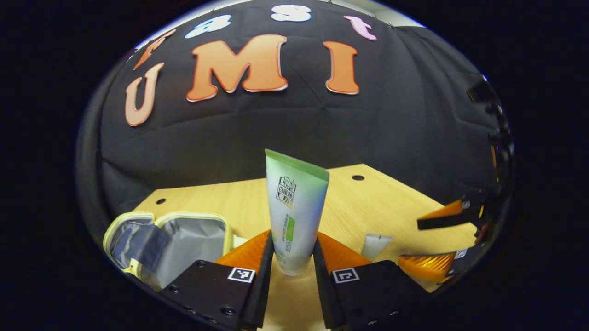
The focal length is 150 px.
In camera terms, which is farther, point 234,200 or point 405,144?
point 405,144

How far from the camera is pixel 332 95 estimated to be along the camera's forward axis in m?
0.534

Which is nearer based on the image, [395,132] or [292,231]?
[292,231]

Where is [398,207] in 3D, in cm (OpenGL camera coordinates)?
(34.9, -14.6, -38.6)

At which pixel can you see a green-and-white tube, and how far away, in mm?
[294, 207], 88 mm

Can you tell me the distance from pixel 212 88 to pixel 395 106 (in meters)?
0.906

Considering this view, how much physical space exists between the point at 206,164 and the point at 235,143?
0.581 ft

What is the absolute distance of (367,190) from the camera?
504 millimetres

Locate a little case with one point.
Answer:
(170, 243)

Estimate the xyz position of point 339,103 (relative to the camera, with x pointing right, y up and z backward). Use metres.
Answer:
(0.197, 0.322, -0.559)

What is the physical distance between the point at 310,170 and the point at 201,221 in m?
0.367

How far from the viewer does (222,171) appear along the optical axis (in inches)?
23.52

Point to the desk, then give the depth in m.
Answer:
(367, 202), 0.436 m

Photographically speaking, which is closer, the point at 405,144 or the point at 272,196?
the point at 272,196

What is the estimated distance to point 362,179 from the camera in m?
0.591

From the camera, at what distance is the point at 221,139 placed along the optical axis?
0.529 metres

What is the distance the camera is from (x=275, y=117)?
1.768 feet

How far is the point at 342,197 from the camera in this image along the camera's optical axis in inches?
18.76

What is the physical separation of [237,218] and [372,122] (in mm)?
756

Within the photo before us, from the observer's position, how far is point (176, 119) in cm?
42.9
